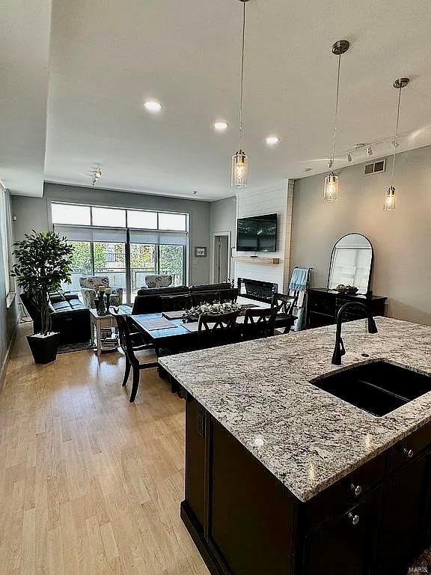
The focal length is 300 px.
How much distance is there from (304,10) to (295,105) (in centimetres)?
124

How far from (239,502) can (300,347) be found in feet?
3.47

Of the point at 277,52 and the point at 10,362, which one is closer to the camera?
the point at 277,52

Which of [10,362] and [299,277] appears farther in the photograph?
[299,277]

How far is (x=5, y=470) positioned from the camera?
7.32 ft

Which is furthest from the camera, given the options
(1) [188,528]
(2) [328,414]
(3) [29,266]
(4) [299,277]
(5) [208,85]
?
(4) [299,277]

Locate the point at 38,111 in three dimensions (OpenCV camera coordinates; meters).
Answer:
(-1.40, -1.40, 2.39)

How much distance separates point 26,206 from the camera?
7.02m

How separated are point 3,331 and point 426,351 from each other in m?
4.81

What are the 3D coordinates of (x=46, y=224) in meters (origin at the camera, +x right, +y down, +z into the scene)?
(-4.05, -1.50, 7.22)

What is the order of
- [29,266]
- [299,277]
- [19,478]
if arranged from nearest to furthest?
[19,478], [29,266], [299,277]

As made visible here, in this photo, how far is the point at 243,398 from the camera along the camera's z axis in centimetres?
136

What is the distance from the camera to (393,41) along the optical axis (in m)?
2.08

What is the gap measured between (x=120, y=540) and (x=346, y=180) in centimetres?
560

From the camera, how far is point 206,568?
1564 mm

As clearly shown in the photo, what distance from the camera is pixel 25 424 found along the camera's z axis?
9.20ft

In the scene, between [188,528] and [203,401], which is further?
[188,528]

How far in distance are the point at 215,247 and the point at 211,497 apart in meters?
8.31

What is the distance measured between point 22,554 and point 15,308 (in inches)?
209

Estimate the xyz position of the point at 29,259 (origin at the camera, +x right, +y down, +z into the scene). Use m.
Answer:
(-2.49, -0.38, 4.03)

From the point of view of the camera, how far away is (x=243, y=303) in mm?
4969

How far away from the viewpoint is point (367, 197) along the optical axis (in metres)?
4.93

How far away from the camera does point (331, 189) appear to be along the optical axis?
2.59 meters
